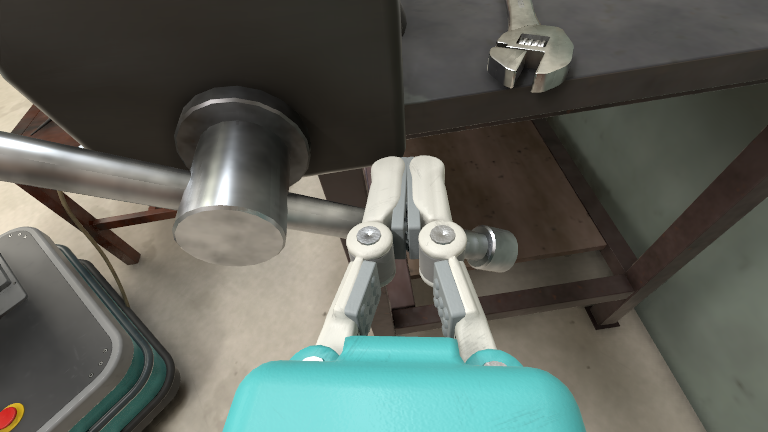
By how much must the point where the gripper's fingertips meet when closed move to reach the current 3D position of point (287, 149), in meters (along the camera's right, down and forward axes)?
(-0.041, -0.015, 0.000)

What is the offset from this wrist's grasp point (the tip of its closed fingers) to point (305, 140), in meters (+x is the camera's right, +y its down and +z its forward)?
(-0.035, -0.018, 0.001)

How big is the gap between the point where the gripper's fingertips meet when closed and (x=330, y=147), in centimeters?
3.9

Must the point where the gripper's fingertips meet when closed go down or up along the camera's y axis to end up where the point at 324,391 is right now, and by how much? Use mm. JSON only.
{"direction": "down", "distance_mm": 36}

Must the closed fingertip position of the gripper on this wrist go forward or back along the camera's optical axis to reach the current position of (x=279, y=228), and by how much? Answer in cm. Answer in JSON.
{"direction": "back", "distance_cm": 2.1}

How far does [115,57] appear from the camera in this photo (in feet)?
0.319

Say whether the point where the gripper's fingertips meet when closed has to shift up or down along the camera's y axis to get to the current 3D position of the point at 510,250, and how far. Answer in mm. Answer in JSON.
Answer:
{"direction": "down", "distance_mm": 22}

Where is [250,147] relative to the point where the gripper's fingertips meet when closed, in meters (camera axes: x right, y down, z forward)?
(-0.048, -0.012, -0.016)

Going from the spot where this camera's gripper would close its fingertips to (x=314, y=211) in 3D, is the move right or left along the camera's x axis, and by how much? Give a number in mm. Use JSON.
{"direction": "left", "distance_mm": 31}

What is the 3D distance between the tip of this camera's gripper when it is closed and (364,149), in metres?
0.032

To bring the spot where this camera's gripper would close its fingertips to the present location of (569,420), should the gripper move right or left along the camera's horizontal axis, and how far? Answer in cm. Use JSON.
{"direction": "right", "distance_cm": 1.9}

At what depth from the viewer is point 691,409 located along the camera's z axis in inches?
29.24

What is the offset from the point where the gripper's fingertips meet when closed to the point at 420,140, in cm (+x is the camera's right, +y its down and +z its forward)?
(9.9, -21.4, 91.2)

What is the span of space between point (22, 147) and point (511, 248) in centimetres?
15.5

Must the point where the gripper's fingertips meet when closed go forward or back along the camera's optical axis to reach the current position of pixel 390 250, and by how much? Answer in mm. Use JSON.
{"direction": "back", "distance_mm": 24}

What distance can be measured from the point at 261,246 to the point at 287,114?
0.142 feet

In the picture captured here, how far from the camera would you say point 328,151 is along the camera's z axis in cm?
13.9

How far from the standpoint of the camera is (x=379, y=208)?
0.104 meters

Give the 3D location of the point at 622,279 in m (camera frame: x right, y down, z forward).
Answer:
(0.489, 0.130, 0.720)

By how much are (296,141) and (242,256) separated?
0.042 metres
